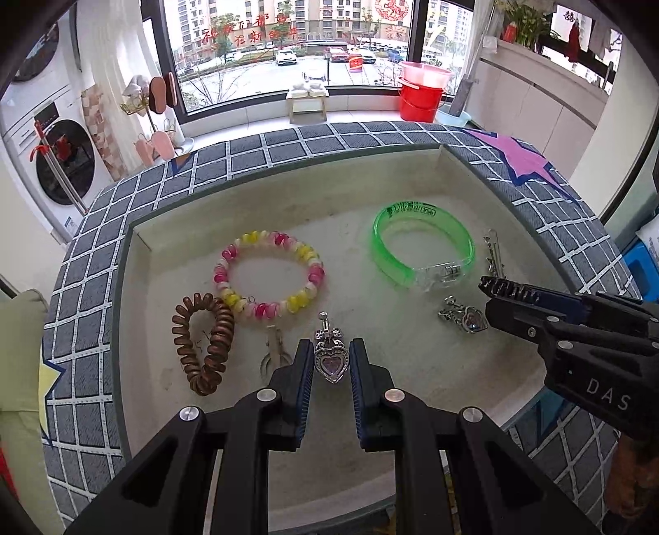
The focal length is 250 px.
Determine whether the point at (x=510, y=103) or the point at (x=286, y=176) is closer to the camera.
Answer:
The point at (x=286, y=176)
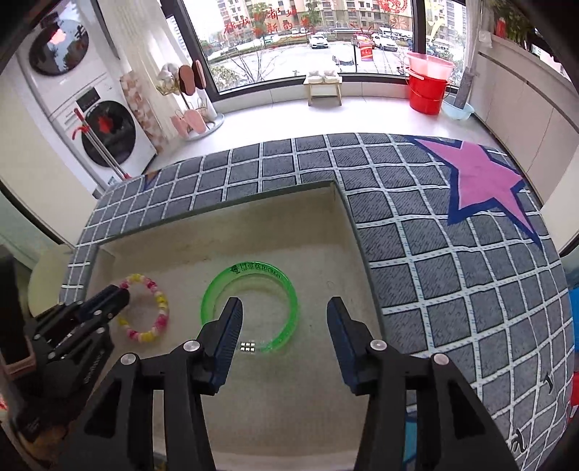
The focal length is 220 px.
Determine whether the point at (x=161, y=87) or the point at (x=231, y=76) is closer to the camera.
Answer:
The point at (x=161, y=87)
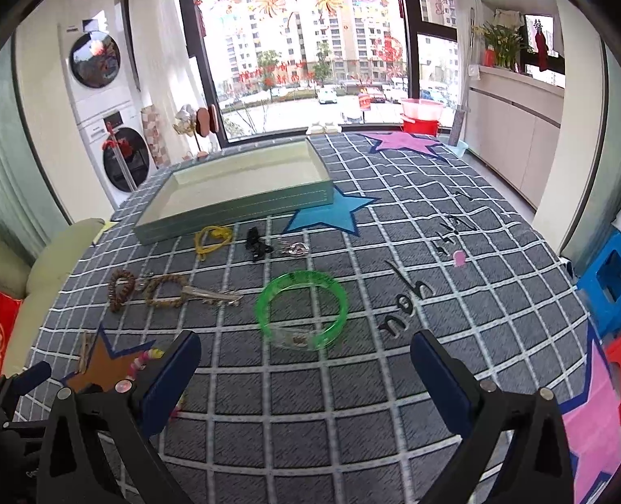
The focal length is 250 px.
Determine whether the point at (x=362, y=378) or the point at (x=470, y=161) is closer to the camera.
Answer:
The point at (x=362, y=378)
